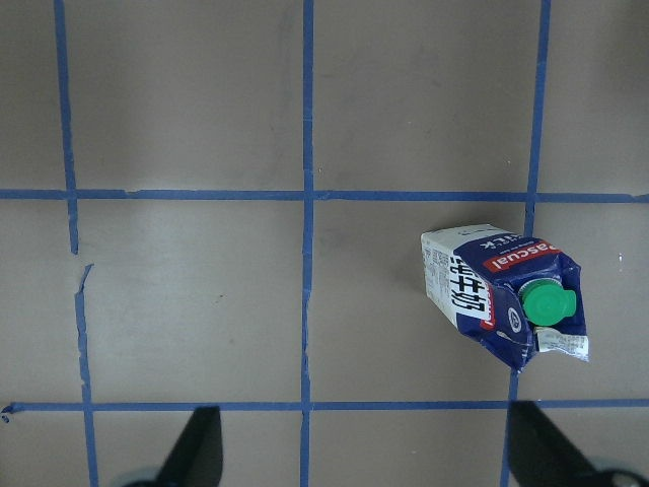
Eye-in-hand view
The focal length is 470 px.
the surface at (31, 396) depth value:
0.521m
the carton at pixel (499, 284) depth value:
0.325m
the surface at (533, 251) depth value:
0.343m
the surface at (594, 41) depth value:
0.476m
